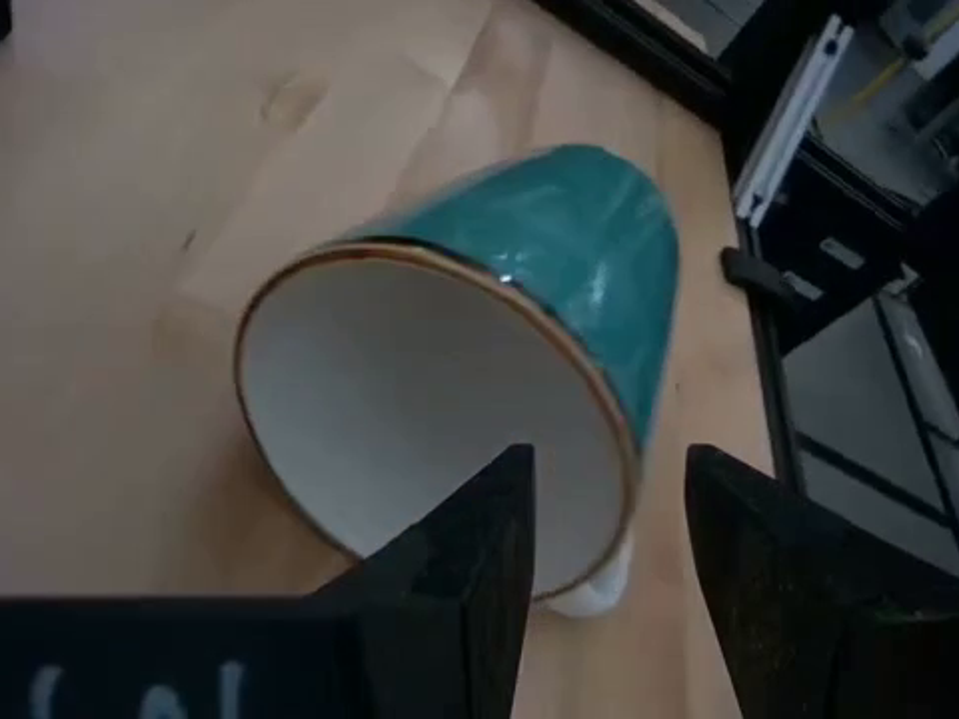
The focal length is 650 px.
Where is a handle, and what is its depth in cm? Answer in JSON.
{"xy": [602, 600], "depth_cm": 20.0}
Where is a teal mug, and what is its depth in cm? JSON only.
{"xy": [456, 336], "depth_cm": 12.5}
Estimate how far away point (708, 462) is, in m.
0.096
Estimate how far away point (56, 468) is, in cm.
14.7
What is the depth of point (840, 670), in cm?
6.2
